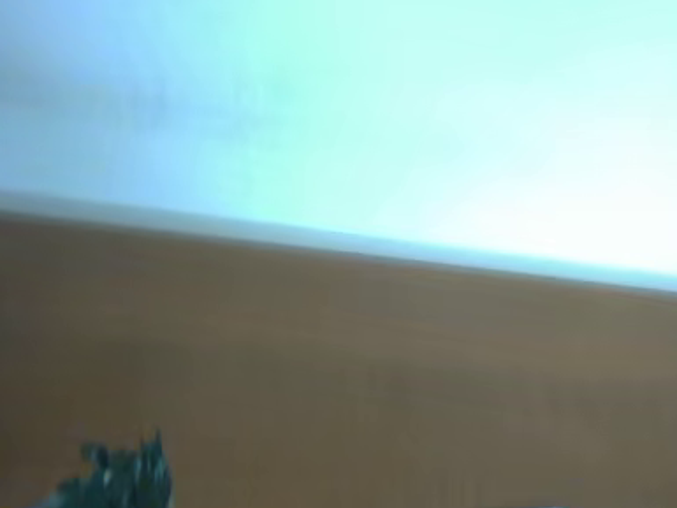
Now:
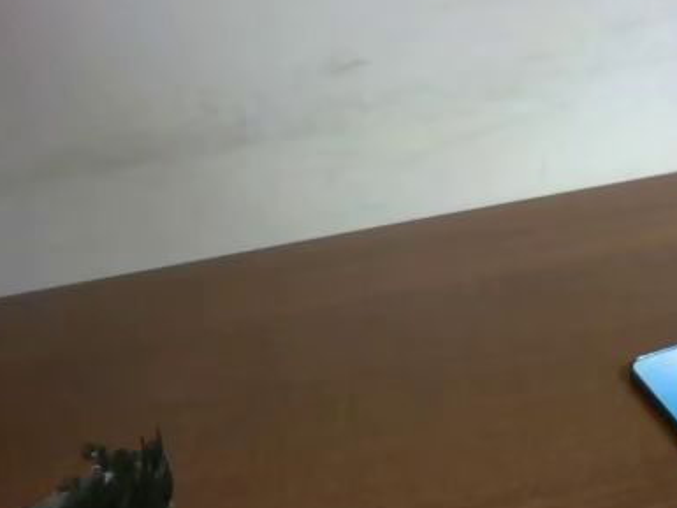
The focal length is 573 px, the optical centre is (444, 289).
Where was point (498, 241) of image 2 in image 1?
[402, 309]
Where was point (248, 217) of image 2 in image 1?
[148, 187]
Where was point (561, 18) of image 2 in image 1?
[537, 114]
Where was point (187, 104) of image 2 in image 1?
[102, 55]
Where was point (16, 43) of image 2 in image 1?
out of view
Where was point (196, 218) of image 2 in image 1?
[86, 170]
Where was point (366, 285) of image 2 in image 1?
[256, 325]
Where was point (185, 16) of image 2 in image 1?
out of view
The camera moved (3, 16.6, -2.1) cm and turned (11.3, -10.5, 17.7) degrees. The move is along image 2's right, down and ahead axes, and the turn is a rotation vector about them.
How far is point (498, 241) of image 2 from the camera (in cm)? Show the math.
Match in image 1: (402, 309)
Lens distortion: small
Corrected for the turn = (402, 309) rotated by (-11.3, 10.5, -17.7) degrees = (533, 419)
Parallax in y = 419 − 241 = 178 px
Pixels from centre = 419 − 289 = 130 px
Depth = (focal length × move down − pixels from centre × move ahead) ÷ parallax = (573 × 16.6 − 130 × (-2.1)) ÷ 178 = (9511.8 − (-273)) ÷ 178 = 9784.8 ÷ 178 = 55.0 cm
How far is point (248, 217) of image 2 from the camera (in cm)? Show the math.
Match in image 1: (148, 187)
Lens distortion: small
Corrected for the turn = (148, 187) rotated by (-11.3, 10.5, -17.7) degrees = (271, 375)
Parallax in y = 375 − 217 = 158 px
Pixels from centre = 375 − 289 = 86 px
Depth = (focal length × move down − pixels from centre × move ahead) ÷ parallax = (573 × 16.6 − 86 × (-2.1)) ÷ 158 = (9511.8 − (-180.6)) ÷ 158 = 9692.4 ÷ 158 = 61.3 cm
